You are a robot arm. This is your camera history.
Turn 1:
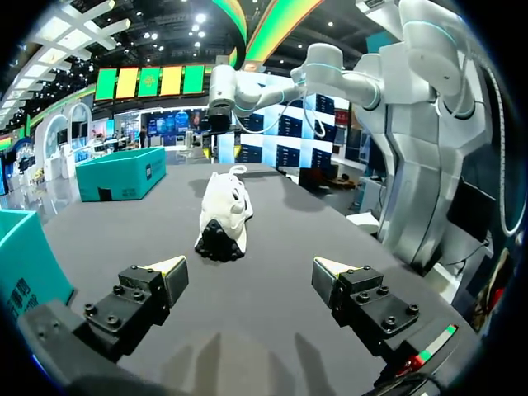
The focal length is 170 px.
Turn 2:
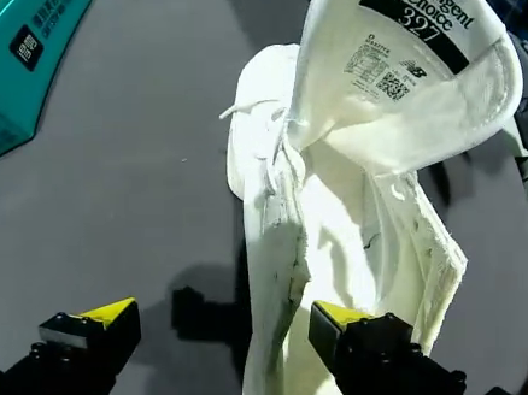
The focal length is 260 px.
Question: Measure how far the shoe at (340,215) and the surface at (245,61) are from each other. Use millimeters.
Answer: 178 millimeters.

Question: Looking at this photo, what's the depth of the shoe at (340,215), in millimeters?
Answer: 172 millimeters.

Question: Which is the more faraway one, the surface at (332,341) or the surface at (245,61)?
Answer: The surface at (245,61).

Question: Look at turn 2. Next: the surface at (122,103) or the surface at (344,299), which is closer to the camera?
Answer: The surface at (344,299).

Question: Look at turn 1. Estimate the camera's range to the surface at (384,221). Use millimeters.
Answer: 643 millimeters.

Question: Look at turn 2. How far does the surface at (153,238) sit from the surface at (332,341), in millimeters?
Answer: 148 millimeters.

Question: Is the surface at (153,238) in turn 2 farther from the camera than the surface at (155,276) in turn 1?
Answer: Yep.

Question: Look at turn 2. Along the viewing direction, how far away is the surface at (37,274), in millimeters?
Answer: 161 millimeters.

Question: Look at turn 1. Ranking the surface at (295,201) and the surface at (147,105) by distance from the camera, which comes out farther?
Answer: The surface at (147,105).

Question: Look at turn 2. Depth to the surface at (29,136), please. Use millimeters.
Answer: 200 millimeters.

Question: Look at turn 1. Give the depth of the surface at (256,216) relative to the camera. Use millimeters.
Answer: 451 millimeters.

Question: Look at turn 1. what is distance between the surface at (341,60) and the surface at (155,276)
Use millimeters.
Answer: 651 millimeters.

